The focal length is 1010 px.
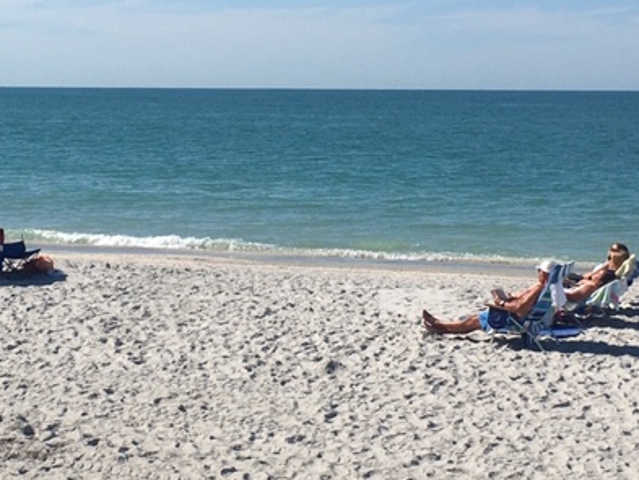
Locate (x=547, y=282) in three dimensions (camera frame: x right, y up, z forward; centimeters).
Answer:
(235, -43, 1071)

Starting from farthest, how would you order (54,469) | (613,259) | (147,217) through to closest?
1. (147,217)
2. (613,259)
3. (54,469)

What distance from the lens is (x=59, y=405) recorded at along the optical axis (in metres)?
8.47

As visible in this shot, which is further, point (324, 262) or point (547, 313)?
point (324, 262)

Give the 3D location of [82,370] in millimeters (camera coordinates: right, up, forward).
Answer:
(-2227, -1223, 9423)

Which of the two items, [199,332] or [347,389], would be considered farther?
[199,332]

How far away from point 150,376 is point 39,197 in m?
19.9

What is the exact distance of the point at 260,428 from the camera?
8108mm

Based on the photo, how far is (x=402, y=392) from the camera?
902cm

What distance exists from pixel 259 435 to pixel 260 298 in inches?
192

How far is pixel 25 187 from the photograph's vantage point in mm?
30294

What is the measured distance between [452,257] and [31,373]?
12.0 m

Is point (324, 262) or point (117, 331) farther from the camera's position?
point (324, 262)

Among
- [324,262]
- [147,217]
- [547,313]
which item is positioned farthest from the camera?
[147,217]

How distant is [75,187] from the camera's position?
100 feet

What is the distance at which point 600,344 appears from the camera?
10846mm

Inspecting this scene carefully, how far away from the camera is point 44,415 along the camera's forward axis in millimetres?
8245

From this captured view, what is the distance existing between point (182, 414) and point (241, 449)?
92 cm

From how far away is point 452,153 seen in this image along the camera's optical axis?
49511 mm

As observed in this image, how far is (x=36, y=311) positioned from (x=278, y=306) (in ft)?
9.39

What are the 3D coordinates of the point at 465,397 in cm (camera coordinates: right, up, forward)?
(126, -136, 893)

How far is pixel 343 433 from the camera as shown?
8.01 metres

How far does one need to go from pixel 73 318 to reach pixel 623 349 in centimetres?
590
